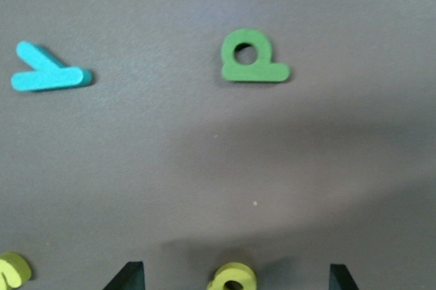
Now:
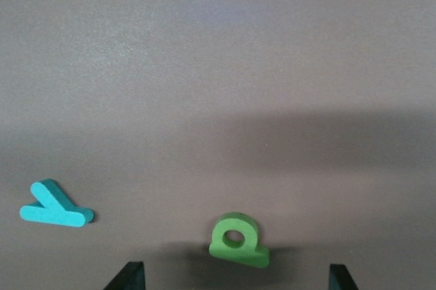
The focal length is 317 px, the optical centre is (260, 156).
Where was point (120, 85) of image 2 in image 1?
out of view
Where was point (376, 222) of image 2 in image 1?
[391, 7]
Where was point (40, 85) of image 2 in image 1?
out of view
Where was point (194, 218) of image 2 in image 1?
[198, 51]
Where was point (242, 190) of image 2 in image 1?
[241, 5]
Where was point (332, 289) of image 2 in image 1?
on the gripper
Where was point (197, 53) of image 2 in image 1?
out of view
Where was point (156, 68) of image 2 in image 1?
out of view
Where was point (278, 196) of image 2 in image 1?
[281, 3]
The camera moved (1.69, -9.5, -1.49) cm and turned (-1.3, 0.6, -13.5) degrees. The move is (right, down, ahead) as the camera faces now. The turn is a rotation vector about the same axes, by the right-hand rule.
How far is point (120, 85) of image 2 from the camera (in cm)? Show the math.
Match in image 1: out of view, so can't triangulate
Depth ≈ 15.7 cm
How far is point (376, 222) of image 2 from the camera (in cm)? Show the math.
Match in image 1: (391, 7)
Lens distortion: small
With the camera's turn undone = (391, 7) rotated by (1.3, -0.6, 13.5) degrees = (421, 34)
Shift in y = 34 - 222 = -188 px
Pixels from centre = 34 - 156 = -122 px
Depth = (focal length × move down - pixels from centre × move ahead) / shift = (317 × (-9.5) - (-122) × (-1.49)) / (-188) = (-3011.5 - 181.78) / (-188) = -3193.28 / (-188) = 17.0 cm
